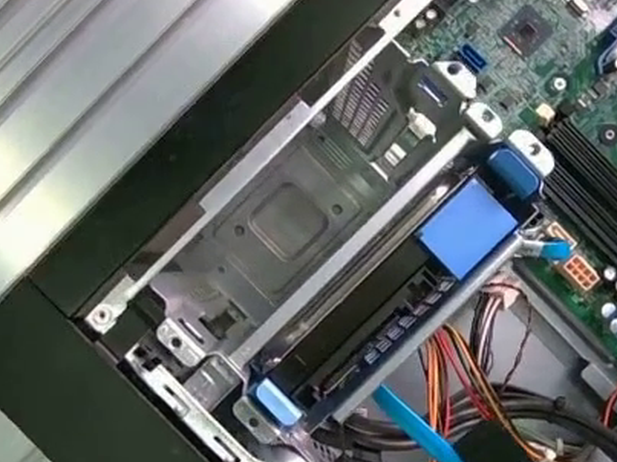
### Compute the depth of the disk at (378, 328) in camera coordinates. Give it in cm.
19.9 cm.

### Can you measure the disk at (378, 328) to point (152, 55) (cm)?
23.7 cm.

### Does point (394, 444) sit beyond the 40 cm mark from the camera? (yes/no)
No.

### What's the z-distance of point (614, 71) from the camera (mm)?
339 mm.

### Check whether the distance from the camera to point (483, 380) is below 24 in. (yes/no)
Yes.

